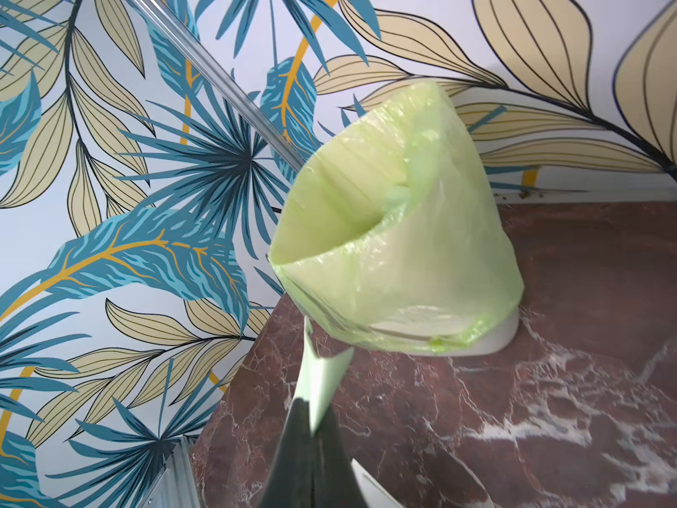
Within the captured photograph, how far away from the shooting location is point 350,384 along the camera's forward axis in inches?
19.28

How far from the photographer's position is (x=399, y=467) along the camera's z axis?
1.251ft

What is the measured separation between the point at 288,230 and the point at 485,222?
219mm

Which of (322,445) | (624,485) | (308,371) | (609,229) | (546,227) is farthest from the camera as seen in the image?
(546,227)

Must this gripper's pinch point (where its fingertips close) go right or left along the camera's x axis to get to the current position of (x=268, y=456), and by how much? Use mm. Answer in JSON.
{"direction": "left", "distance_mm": 121}

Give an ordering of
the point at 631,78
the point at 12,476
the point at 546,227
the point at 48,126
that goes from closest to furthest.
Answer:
the point at 631,78
the point at 546,227
the point at 48,126
the point at 12,476

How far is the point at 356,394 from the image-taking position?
1.552 ft

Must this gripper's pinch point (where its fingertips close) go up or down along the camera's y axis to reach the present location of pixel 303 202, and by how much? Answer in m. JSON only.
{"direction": "up", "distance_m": 0.117}

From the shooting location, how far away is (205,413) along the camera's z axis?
29.11 inches

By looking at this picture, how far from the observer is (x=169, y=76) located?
590 millimetres

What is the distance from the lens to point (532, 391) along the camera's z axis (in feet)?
1.131

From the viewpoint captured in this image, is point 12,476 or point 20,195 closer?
point 20,195

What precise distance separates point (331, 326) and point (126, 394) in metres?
0.596

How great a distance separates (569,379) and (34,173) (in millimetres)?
862

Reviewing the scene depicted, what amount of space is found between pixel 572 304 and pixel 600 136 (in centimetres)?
19.4

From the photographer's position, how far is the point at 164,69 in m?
0.583

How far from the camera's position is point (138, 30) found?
0.546 m

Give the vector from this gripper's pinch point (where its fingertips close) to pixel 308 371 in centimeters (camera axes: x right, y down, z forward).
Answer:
(-0.2, -1.0, 0.8)

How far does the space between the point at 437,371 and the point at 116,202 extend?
0.672 meters

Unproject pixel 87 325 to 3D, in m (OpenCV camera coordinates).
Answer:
(-0.532, 0.141, 0.552)

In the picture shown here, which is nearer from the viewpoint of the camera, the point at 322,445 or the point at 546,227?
the point at 322,445

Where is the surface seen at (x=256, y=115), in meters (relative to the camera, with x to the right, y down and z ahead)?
(-0.212, -0.327, 0.700)

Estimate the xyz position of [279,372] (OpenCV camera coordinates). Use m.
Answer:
(-0.131, 0.239, 0.614)

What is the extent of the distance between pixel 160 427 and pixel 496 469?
72.6 centimetres

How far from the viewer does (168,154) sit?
0.608 m

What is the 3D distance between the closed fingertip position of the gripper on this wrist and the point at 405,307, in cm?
18.1

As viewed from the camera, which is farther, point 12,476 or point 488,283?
point 12,476
